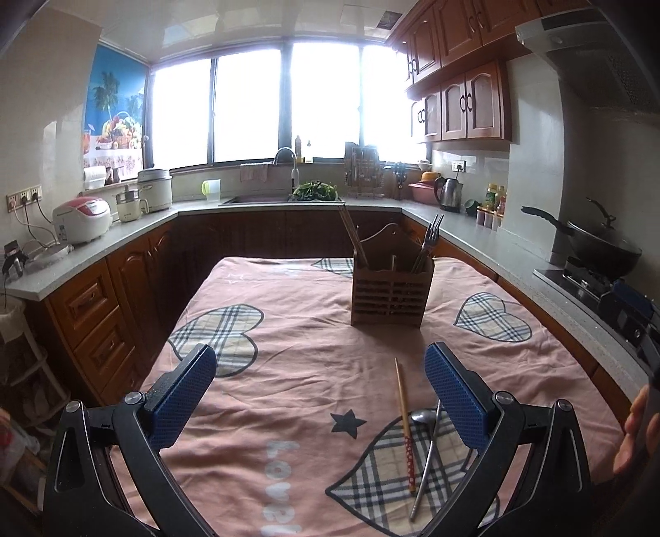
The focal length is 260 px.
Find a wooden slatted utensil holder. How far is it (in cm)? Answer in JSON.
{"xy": [386, 295], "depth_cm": 44.9}
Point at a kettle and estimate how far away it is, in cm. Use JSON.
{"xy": [450, 194], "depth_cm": 147.1}
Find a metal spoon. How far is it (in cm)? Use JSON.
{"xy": [425, 416], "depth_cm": 27.4}
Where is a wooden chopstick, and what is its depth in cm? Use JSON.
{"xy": [399, 377], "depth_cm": 33.9}
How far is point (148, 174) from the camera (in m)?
1.35
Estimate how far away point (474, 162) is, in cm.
141.0
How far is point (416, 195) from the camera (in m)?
1.80
